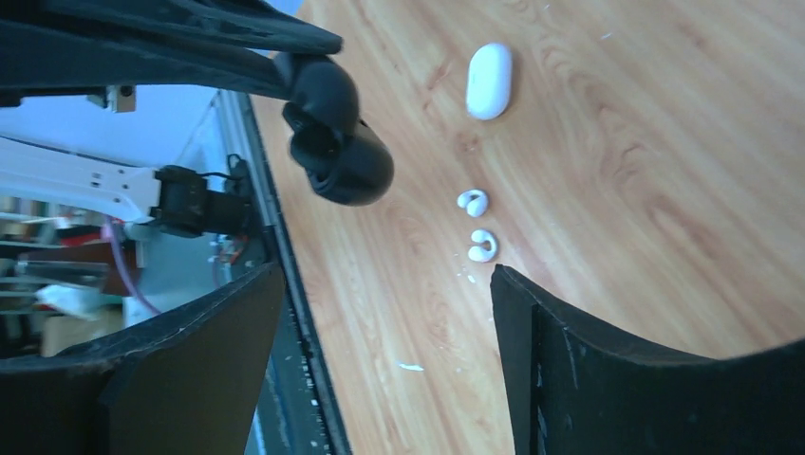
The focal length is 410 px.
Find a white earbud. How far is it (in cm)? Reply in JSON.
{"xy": [481, 255], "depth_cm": 34.2}
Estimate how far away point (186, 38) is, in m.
0.116
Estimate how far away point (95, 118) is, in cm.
73.5
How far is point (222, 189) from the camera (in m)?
0.685
